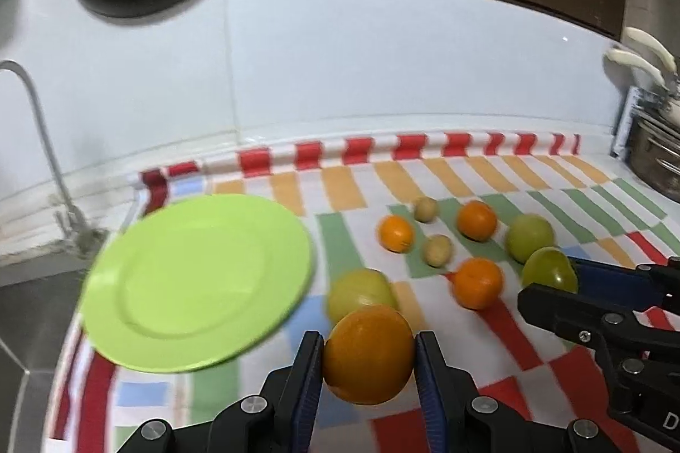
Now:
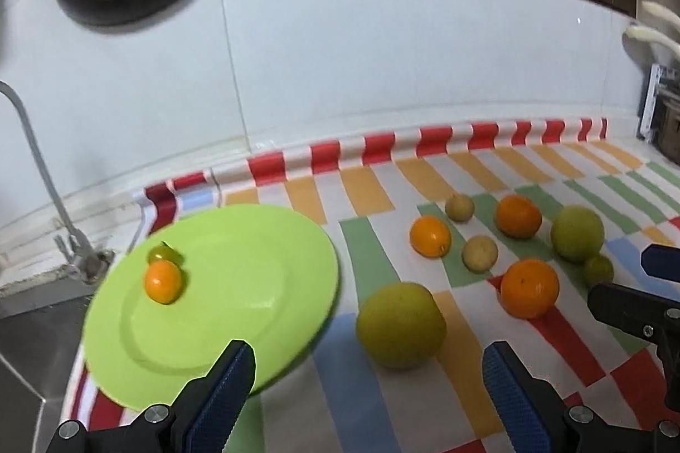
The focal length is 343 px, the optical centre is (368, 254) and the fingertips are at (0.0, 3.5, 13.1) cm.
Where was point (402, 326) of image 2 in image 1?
[360, 305]
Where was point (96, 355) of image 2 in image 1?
[93, 318]
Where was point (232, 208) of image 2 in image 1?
[220, 197]
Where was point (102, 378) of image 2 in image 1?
[98, 338]
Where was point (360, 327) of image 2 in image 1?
[328, 305]
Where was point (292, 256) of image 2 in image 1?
[272, 243]
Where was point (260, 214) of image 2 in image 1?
[245, 203]
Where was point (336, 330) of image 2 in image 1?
[307, 307]
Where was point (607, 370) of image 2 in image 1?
[544, 359]
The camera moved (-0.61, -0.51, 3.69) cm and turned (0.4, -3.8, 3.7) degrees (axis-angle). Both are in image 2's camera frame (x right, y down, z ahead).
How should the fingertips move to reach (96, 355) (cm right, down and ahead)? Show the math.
In image 1: (93, 318)
Lens distortion: noticeable, but triangulation still works here
Without the rotation = (93, 318) rotated by (-0.4, 3.8, -3.7) degrees = (133, 333)
Shift in x = 133 - 96 = 37 px
Pixels from centre = 133 - 368 = -235 px
Depth = (focal length · move right - pixels from centre · move ahead) / shift = (343 · (-0.61) - (-235) · 3.69) / 37 = (-209.23 - (-867.15)) / 37 = 657.92 / 37 = 17.8 cm
Right of the camera ≈ -19.3 cm
Down from the camera ≈ 7.2 cm
Offset = (right, down, depth) - fingertips = (-19.3, 7.2, 17.8) - (0.0, 3.5, 13.1) = (-19.3, 3.7, 4.7) cm
Between the fingers? no
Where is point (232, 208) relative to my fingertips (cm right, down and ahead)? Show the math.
In image 1: (220, 197)
Lens distortion: too large to triangulate
Estimated depth ≈ 32.2 cm
Right of the camera ≈ -13.6 cm
Down from the camera ≈ -4.5 cm
Offset = (right, down, depth) - fingertips = (-13.6, -4.5, 32.2) - (0.0, 3.5, 13.1) = (-13.6, -8.0, 19.1) cm
Between the fingers? no
